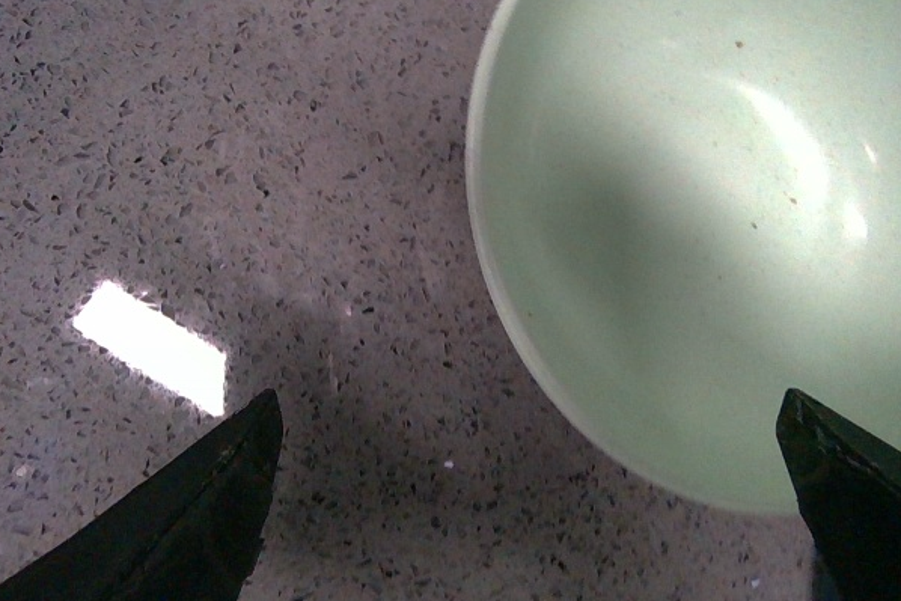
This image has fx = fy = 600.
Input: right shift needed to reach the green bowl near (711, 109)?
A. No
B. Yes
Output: B
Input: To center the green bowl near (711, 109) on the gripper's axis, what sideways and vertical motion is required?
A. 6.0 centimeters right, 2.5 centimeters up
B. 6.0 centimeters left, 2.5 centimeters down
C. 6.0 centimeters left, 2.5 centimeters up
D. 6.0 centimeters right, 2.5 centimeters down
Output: A
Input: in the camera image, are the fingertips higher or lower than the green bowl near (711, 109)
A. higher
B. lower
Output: B
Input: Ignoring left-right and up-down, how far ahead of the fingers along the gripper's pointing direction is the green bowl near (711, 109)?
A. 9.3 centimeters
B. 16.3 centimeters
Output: A
